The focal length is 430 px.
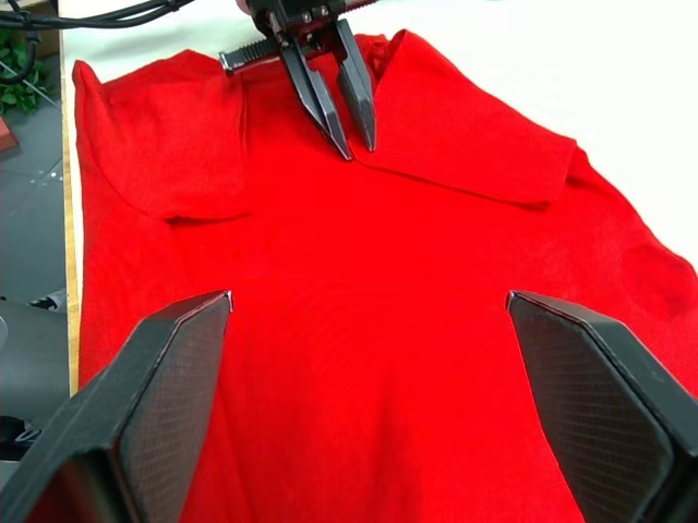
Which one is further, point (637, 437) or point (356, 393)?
point (356, 393)

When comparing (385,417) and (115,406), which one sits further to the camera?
(385,417)

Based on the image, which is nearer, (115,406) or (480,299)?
(115,406)

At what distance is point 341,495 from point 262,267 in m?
0.11

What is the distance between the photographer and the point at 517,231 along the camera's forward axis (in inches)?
9.29

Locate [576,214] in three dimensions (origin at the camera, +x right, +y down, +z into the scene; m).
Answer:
(0.129, -0.026, 0.245)

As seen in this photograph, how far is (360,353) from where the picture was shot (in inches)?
7.72

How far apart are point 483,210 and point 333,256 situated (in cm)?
9.0

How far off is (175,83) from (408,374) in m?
0.24

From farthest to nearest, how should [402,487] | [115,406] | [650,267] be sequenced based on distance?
1. [650,267]
2. [402,487]
3. [115,406]

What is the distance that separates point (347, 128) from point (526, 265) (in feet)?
0.44

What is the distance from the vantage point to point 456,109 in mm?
273

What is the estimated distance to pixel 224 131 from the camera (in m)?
0.26

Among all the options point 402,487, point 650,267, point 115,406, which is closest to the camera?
point 115,406

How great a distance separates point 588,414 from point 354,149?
21.4cm

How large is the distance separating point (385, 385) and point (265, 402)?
5.2 cm

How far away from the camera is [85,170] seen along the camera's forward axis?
233 mm

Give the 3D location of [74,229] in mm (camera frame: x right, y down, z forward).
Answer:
(-140, -15, 215)

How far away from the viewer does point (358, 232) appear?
229 mm

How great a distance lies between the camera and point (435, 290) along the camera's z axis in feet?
0.70

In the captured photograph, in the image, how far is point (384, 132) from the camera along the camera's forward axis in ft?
0.85

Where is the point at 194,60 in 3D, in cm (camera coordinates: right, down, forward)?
(-11.2, -14.1, 30.3)

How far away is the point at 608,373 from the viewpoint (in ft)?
0.21
